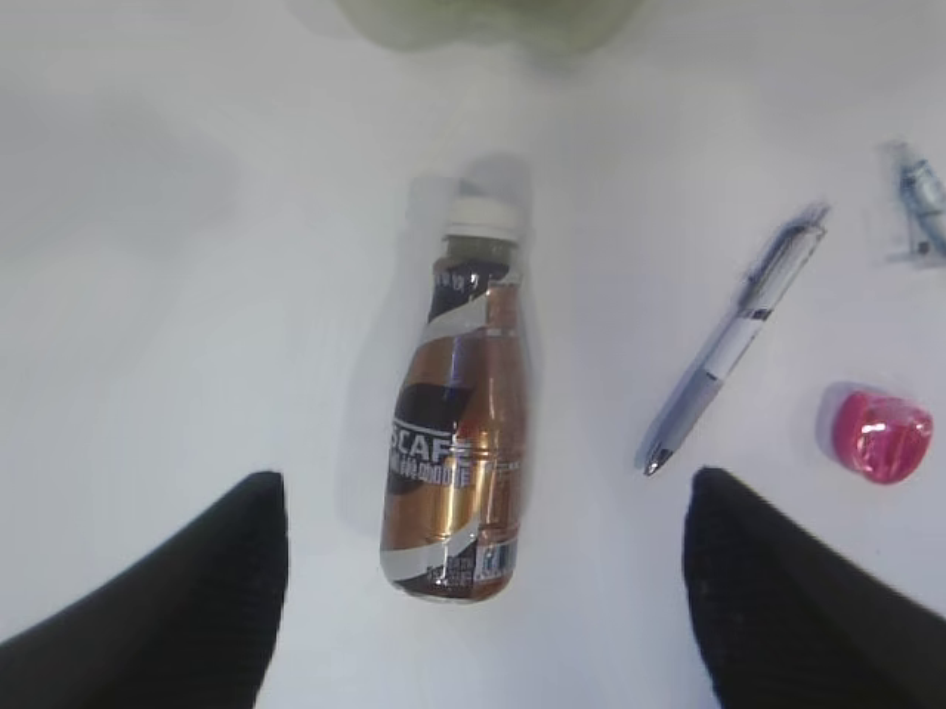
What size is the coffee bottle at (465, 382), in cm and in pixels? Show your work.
Physical size ≈ 16.2 cm
Edge pixels: (443, 600), (484, 195)
Size in the image = √((484 - 443)² + (600 - 195)²) = 407 px
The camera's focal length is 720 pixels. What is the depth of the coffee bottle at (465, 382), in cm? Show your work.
Distance = focal length × physical size / size in the image = 720 × 16.2 / 407 = 28.7 cm
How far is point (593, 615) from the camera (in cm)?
35.2
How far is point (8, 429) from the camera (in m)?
0.329
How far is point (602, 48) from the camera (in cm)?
32.7
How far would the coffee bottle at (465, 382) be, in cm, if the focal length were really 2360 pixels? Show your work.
Distance = focal length × physical size / size in the image = 2360 × 16.2 / 407 = 93.9 cm
